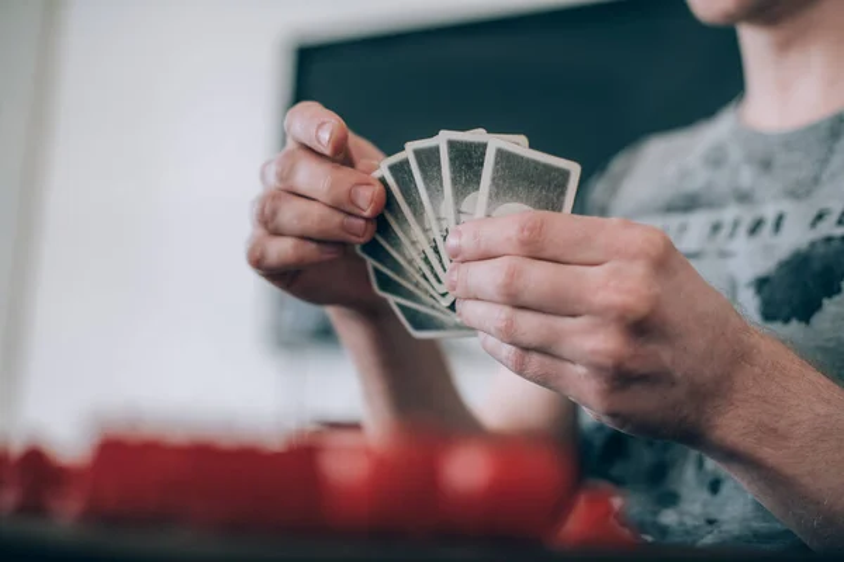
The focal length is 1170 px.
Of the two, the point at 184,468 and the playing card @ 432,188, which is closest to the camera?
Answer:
The point at 184,468, I think.
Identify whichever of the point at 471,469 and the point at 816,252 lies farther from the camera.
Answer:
It's the point at 816,252.
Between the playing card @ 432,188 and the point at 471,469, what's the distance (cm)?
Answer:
Roughly 20.0 cm in a straight line.
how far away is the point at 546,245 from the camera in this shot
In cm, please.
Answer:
Close to 56.1 cm.
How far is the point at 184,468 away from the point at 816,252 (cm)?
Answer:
Looks like 38.2 cm.
